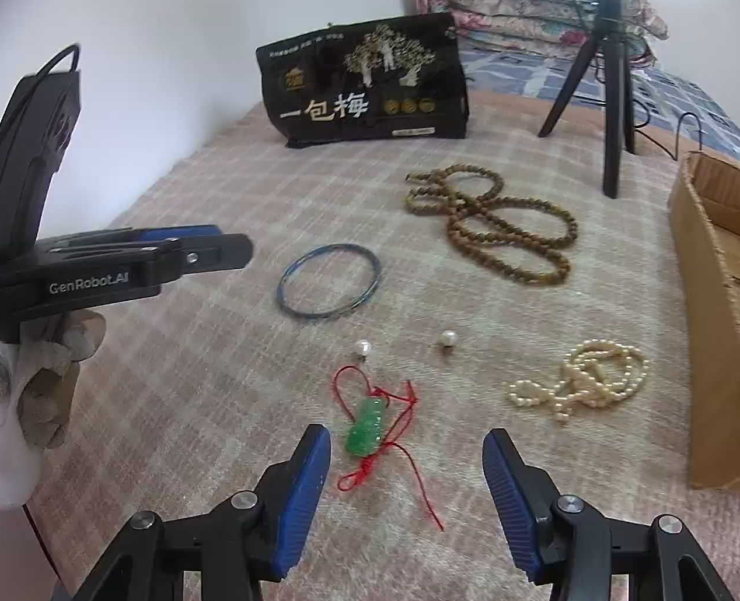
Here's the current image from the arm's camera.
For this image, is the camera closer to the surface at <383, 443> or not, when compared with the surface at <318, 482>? No
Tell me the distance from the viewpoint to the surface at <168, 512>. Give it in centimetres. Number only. 15.1
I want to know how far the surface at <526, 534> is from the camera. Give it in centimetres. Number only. 6.0
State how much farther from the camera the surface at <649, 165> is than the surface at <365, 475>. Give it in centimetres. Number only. 14.0
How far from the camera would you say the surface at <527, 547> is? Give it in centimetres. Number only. 5.7
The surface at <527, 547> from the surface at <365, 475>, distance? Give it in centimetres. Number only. 10.2
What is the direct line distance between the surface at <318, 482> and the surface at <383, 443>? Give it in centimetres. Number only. 7.1
